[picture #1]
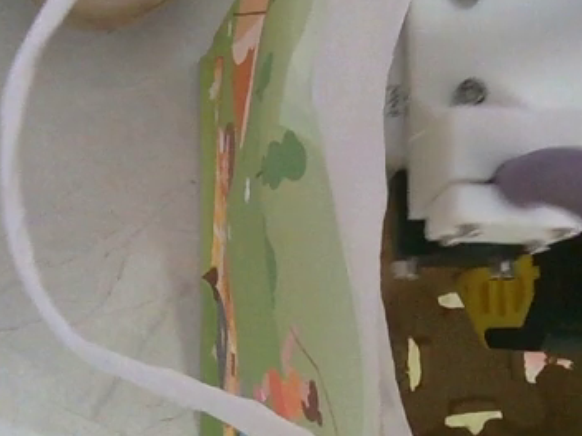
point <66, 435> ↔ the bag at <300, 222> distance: 232 mm
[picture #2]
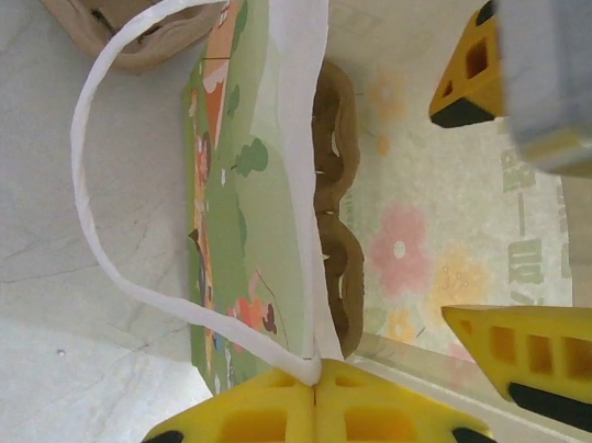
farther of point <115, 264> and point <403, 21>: point <115, 264>
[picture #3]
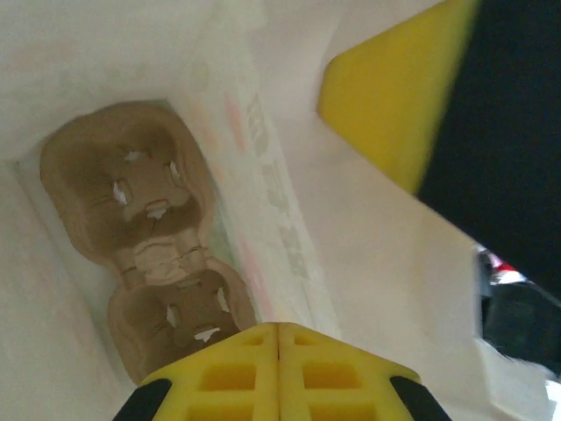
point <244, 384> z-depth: 72 mm
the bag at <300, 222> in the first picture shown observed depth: 126 mm
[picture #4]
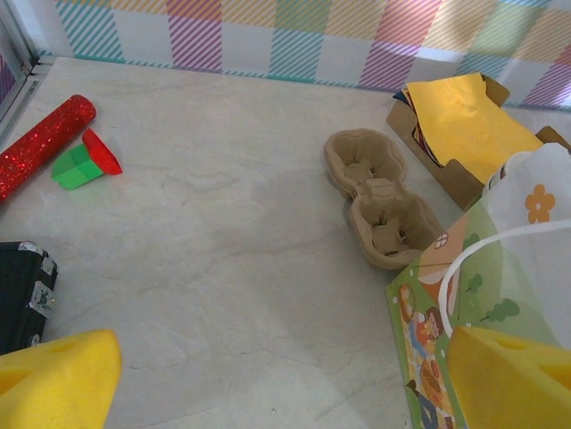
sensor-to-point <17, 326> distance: 301 mm
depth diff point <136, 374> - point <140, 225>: -91 mm
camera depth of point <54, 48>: 611 mm
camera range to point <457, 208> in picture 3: 61 mm
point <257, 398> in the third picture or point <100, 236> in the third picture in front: point <257, 398> in the third picture
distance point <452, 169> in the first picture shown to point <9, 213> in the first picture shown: 257 mm
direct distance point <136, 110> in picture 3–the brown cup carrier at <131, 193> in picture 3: 55 mm
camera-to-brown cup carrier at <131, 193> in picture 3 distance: 232 mm
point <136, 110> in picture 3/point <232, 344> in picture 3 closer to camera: point <232, 344> in picture 3
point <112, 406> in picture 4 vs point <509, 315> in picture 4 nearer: point <509, 315> in picture 4
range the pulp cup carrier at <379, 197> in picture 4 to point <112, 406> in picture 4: 371 mm
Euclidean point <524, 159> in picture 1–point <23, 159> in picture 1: 274 mm
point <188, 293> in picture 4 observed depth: 400 mm
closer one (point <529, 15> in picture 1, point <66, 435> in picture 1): point <529, 15> in picture 1
